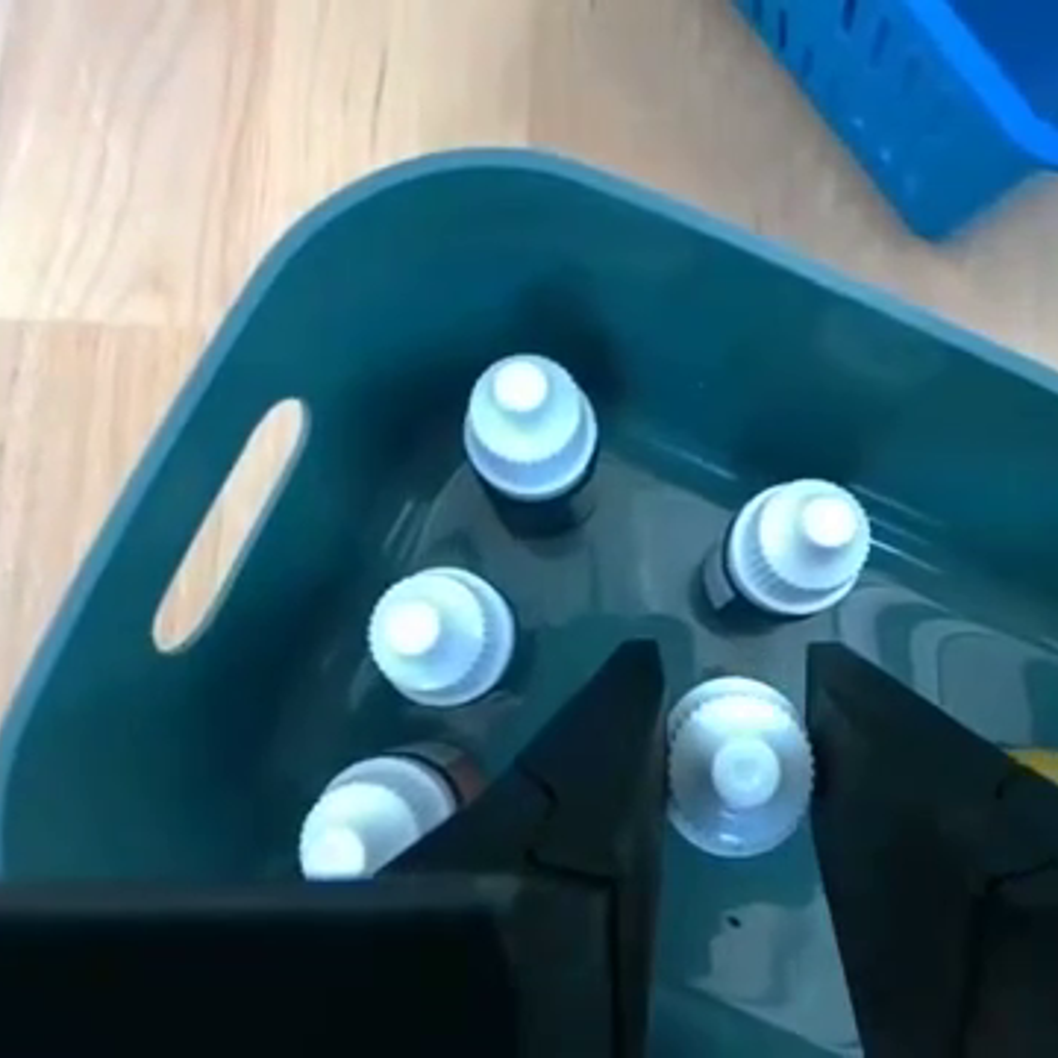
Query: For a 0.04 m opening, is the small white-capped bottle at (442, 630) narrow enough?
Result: Yes.
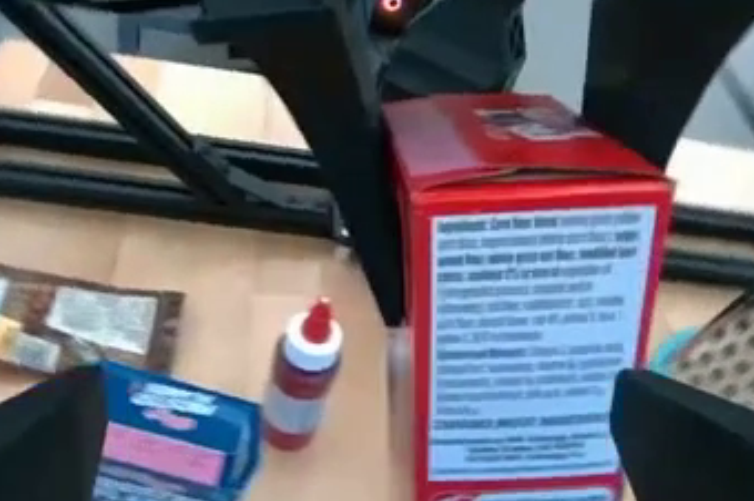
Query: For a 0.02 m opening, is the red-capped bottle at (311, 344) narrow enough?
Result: No.
